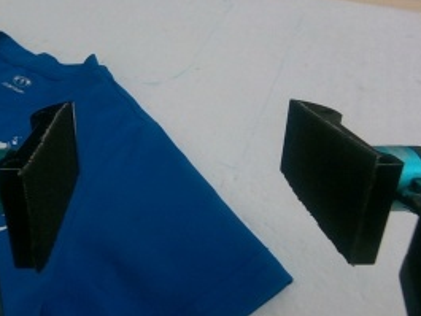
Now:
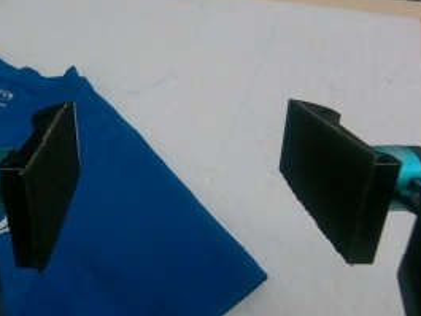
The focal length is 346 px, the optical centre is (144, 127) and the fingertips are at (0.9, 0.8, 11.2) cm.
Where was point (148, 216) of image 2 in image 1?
[170, 213]
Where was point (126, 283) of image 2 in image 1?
[146, 280]
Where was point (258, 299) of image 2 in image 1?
[282, 302]
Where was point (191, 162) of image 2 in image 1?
[213, 159]
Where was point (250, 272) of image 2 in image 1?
[275, 275]
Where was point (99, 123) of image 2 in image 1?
[119, 114]
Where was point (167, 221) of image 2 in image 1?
[189, 219]
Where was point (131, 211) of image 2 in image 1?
[152, 207]
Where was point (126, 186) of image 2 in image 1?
[147, 181]
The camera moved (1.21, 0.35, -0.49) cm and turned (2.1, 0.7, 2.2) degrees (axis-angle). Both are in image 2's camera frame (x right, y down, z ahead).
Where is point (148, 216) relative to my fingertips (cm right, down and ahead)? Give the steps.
Match in image 1: (170, 213)
Lens distortion: small
With the camera's turn undone = (170, 213) rotated by (-2.1, -0.7, -2.2) degrees = (170, 226)
Shift in x = 170 - 148 = 22 px
Pixels from centre = 170 - 144 = 26 px
Depth = (focal length × move right - pixels from centre × move ahead) / shift = (346 × 1.21 - 26 × (-0.49)) / 22 = (418.66 - (-12.74)) / 22 = 431.4 / 22 = 19.6 cm
Right of the camera = (x - centre x) × depth / focal length = (148 - 144) × 19.6 / 346 = 0.2 cm
Down from the camera = (y - centre y) × depth / focal length = (216 - 127) × 19.6 / 346 = 5.0 cm
Offset = (right, down, depth) - fingertips = (0.2, 5.0, 19.6) - (0.9, 0.8, 11.2) = (-0.7, 4.2, 8.4) cm
Between the fingers? no
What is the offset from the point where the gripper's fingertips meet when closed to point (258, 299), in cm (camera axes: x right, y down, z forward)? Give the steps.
Match in image 1: (282, 302)
Lens distortion: small
With the camera's turn undone = (282, 302) rotated by (-2.1, -0.7, -2.2) degrees = (287, 312)
Shift in x = 287 - 258 = 29 px
Pixels from centre = 287 - 144 = 143 px
Depth = (focal length × move right - pixels from centre × move ahead) / shift = (346 × 1.21 - 143 × (-0.49)) / 29 = (418.66 - (-70.07)) / 29 = 488.73 / 29 = 16.9 cm
Right of the camera = (x - centre x) × depth / focal length = (258 - 144) × 16.9 / 346 = 5.6 cm
Down from the camera = (y - centre y) × depth / focal length = (299 - 127) × 16.9 / 346 = 8.4 cm
Offset = (right, down, depth) - fingertips = (5.6, 8.4, 16.9) - (0.9, 0.8, 11.2) = (4.7, 7.6, 5.7) cm
Between the fingers? no
